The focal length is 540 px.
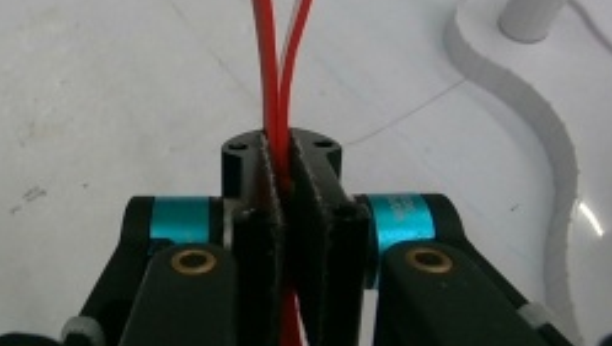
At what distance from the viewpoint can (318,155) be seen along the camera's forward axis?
0.325 ft

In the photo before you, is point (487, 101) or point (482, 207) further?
point (487, 101)

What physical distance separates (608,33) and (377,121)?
0.12m

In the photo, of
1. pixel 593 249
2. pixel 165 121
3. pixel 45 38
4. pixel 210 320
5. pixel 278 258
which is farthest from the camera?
pixel 45 38

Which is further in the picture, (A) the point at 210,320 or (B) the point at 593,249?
(B) the point at 593,249

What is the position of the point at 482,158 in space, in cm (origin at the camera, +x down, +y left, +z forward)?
(-0.6, -6.8, 22.3)

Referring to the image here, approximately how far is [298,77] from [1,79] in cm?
13.9

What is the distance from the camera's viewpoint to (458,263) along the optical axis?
75 mm

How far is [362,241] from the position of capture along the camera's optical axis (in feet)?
0.27

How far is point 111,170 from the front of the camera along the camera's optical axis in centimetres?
20.9

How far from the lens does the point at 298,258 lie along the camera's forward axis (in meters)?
0.09

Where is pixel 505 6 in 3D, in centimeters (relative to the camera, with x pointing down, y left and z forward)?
(-7.4, -8.6, 25.0)

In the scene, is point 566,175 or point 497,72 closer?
point 566,175

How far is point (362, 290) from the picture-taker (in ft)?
0.27

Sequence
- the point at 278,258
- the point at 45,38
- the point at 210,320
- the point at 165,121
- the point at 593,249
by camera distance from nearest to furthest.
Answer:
the point at 210,320
the point at 278,258
the point at 593,249
the point at 165,121
the point at 45,38

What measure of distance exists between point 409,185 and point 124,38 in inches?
5.81

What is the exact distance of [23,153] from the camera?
0.689 ft

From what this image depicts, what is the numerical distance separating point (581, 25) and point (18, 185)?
24.6 centimetres

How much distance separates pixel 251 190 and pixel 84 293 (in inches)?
4.84

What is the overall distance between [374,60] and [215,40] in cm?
7.4

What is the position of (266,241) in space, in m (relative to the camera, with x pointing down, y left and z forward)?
(0.010, 0.006, 0.080)

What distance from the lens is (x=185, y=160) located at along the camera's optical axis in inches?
8.38

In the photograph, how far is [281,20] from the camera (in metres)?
0.26
